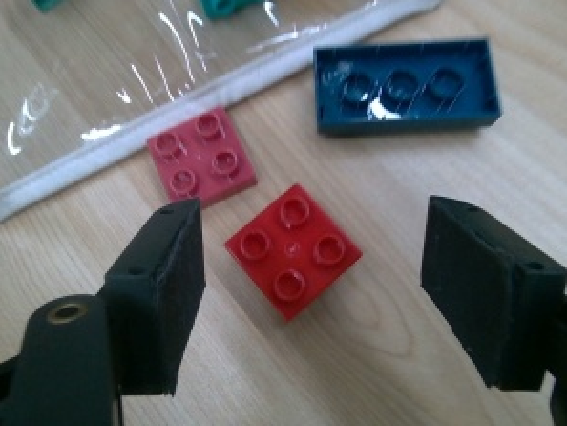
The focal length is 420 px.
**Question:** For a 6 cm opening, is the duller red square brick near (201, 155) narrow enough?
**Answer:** yes

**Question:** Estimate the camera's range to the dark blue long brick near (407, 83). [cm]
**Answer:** 15.1 cm

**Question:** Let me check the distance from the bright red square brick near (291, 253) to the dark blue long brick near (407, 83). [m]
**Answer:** 0.076 m

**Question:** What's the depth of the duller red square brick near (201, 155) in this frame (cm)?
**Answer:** 14.9 cm

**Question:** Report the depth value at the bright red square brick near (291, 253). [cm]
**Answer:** 12.9 cm

